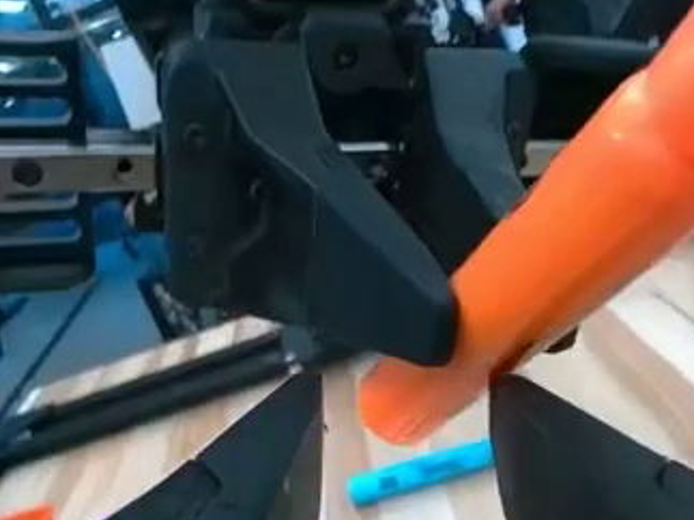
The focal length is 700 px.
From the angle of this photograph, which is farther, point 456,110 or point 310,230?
point 456,110

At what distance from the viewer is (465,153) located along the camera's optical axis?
5.57 inches

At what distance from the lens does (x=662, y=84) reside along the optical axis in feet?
0.222

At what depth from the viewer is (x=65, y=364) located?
335.3 centimetres

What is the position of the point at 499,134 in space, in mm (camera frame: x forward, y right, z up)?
(149, 33, 27)

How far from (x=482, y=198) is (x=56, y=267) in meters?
0.101

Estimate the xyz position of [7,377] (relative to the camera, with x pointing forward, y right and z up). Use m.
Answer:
(3.512, -1.728, -0.597)

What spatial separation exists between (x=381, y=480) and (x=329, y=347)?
211 mm

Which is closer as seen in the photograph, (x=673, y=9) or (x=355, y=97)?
(x=355, y=97)

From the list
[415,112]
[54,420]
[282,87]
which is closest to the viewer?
[282,87]

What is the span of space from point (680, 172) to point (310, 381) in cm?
5.7

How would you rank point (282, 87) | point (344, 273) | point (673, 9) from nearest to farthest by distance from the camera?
point (344, 273)
point (282, 87)
point (673, 9)

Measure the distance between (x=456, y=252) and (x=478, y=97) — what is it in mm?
39

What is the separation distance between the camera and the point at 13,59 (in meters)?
0.149

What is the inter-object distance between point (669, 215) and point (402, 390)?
5.7cm

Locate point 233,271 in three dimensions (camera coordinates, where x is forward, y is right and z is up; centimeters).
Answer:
(15.3, -2.5, -0.3)

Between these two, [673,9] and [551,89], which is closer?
[551,89]

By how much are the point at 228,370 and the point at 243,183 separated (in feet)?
1.814

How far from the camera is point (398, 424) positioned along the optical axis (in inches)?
4.64

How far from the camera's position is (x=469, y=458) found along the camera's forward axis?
43.7 cm

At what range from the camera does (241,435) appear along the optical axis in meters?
0.081

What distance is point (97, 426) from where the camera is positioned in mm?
663

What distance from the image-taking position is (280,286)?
0.456 ft
